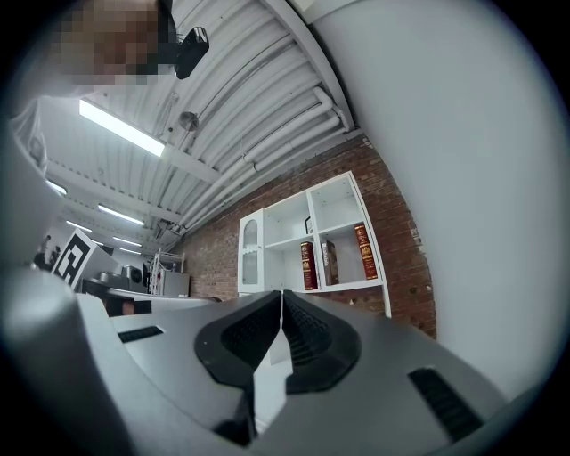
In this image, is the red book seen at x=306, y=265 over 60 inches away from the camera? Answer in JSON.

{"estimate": false}

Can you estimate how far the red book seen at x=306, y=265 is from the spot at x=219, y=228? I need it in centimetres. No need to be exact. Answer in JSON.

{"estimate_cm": 185}

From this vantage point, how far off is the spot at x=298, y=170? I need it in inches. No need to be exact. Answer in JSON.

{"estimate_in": 56}

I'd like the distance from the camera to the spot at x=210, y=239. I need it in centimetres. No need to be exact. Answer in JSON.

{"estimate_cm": 221}

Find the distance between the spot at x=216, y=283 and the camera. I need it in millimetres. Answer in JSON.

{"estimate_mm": 1751}

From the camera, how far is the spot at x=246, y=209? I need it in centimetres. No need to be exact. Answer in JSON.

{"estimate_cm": 179}

